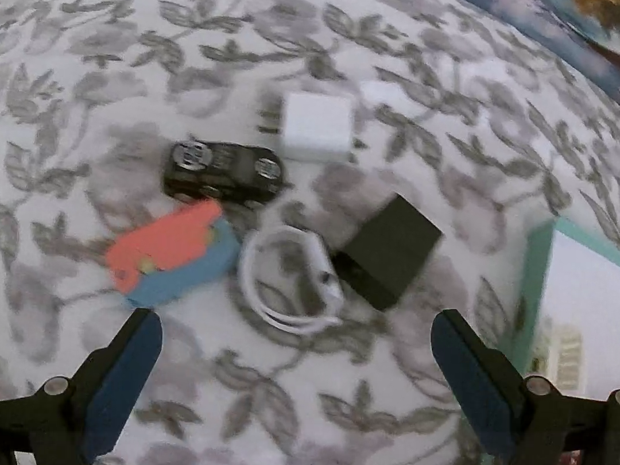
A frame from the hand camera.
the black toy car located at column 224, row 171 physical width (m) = 0.033
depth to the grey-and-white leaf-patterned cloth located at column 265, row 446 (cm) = 15.9
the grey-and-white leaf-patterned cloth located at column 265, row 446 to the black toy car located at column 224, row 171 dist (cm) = 15.2
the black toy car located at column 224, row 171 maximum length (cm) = 6.9
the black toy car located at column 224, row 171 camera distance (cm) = 18.9
